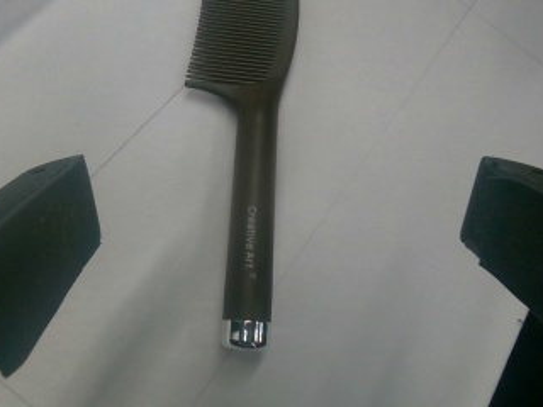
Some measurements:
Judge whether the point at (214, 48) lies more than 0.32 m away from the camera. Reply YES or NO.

NO

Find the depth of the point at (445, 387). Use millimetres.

About 168 mm.

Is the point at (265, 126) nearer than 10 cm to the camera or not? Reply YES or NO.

NO

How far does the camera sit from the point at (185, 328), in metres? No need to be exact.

Approximately 0.15 m.

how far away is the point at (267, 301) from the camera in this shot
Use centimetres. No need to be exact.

The camera is 14 cm from the point at (267, 301).

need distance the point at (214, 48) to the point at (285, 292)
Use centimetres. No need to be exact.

My estimate is 12 cm.

